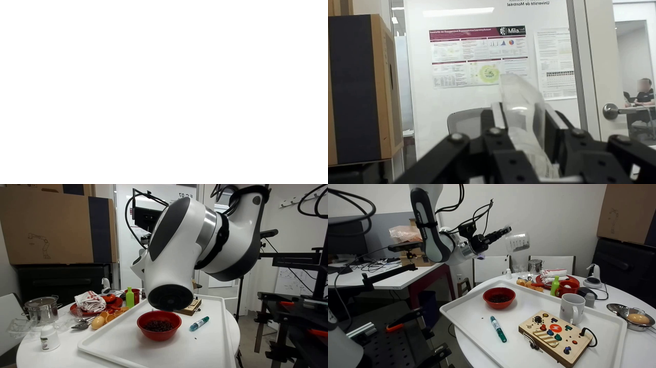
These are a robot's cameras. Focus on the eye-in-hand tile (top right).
**does the spot at pixel column 632, row 56 exceed 800 cm in distance from the camera
True or false?**
False.

**From the camera, how far is the white panel at column 457, row 99 (centimeters)? No need to be exact.**
291 cm.

**What distance is the spot at pixel column 338, row 116 from the camera at (centimeters)? No need to be exact.**
95 cm.

**So which is further, the spot at pixel column 585, row 77 or the spot at pixel column 648, row 19?**
The spot at pixel column 648, row 19.

**Let me know whether the spot at pixel column 592, row 47 is farther from the camera than 240 cm. True or false?**
False.

**From the camera, how far is the spot at pixel column 435, row 87 (centimeters)? No need to be exact.**
284 cm.

